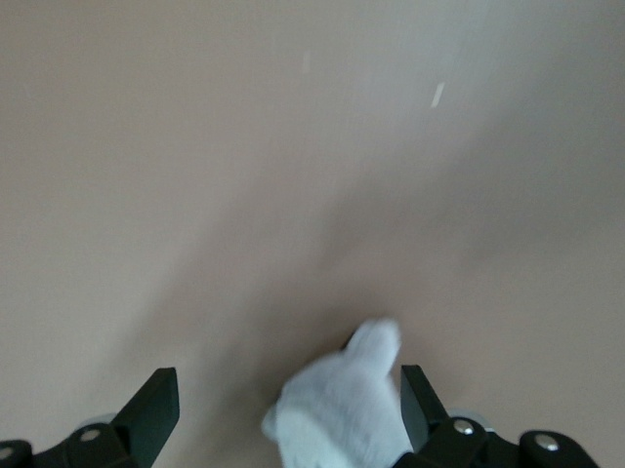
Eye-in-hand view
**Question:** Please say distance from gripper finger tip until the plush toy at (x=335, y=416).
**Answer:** 5.8 cm

